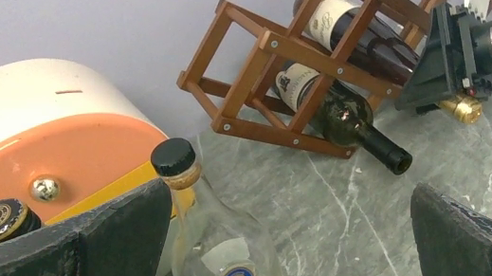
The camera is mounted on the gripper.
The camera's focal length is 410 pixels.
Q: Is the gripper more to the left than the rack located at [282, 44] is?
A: No.
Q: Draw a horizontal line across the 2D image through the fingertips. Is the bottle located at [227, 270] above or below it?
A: Below.
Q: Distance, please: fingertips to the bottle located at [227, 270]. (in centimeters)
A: Around 19.7 centimeters.
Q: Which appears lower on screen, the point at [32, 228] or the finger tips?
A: The point at [32, 228].
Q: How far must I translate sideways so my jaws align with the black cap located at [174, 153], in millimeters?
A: Left by 82 millimeters.
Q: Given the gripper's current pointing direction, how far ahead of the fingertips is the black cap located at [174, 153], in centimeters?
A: Around 8.4 centimeters.
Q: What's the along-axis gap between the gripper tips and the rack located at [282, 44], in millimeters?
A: Around 269 millimeters.
